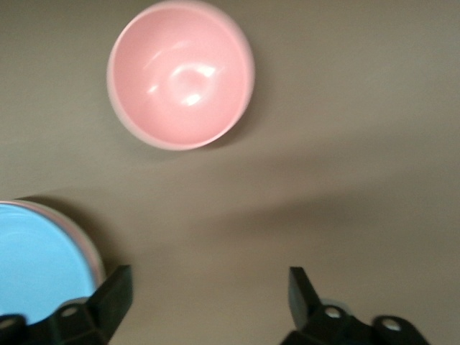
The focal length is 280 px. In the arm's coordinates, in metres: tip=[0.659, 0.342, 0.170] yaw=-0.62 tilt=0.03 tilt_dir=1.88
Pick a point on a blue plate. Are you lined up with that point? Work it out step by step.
Blue plate: at (45, 271)
Going straight down, the gripper lands at: (225, 209)
Error right in the image ≈ -0.219 m
Error up in the image ≈ -0.070 m
Image right, in the arm's axes = (cos(yaw), sin(yaw)) = (cos(-0.62), sin(-0.62)) = (0.814, -0.581)
Image up, in the arm's axes = (-sin(yaw), cos(yaw)) = (0.581, 0.814)
Move = error right × image right + error up × image up = -0.219 × (0.814, -0.581) + (-0.070) × (0.581, 0.814) = (-0.219, 0.070) m
Target = tip + move = (0.659, 0.342) + (-0.219, 0.070) = (0.440, 0.412) m
Length of the move = √((-0.219)² + 0.070²) = 0.230 m
Lined up (within 0.02 m)? 0.230 ≥ 0.02, so no
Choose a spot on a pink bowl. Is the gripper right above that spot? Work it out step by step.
Pink bowl: at (181, 66)
Going straight down, the gripper lands at: (225, 209)
Error right in the image ≈ -0.044 m
Error up in the image ≈ 0.164 m
Image right, in the arm's axes = (cos(yaw), sin(yaw)) = (cos(-0.62), sin(-0.62)) = (0.814, -0.581)
Image up, in the arm's axes = (-sin(yaw), cos(yaw)) = (0.581, 0.814)
Move = error right × image right + error up × image up = -0.044 × (0.814, -0.581) + 0.164 × (0.581, 0.814) = (0.059, 0.159) m
Target = tip + move = (0.659, 0.342) + (0.059, 0.159) = (0.718, 0.501) m
Length of the move = √(0.059² + 0.159²) = 0.170 m
Lined up (within 0.02 m)? 0.170 ≥ 0.02, so no
